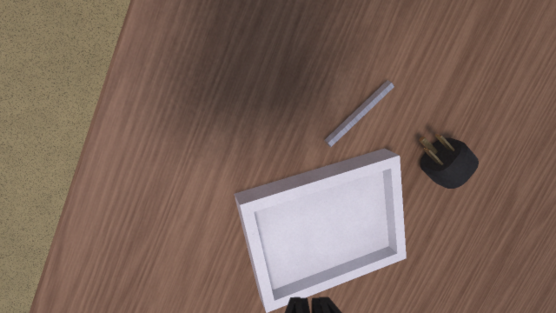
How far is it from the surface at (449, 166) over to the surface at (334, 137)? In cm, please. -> approx. 8.4 cm
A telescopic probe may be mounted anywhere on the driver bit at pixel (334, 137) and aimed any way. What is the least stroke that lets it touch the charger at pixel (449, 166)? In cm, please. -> approx. 4.3 cm
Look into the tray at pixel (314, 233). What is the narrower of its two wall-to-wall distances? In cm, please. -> approx. 7.2 cm
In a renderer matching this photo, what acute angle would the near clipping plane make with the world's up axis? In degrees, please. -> approx. 65 deg
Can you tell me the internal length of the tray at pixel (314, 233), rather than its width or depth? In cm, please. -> approx. 10.0 cm
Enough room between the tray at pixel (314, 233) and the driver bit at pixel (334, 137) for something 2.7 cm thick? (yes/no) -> no
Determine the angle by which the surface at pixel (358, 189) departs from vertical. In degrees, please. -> approx. 90 deg
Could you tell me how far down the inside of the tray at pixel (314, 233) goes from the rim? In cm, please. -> approx. 1.1 cm
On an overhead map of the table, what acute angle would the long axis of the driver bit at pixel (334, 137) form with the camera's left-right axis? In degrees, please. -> approx. 40 deg
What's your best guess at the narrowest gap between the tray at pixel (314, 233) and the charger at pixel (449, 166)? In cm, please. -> approx. 1.9 cm
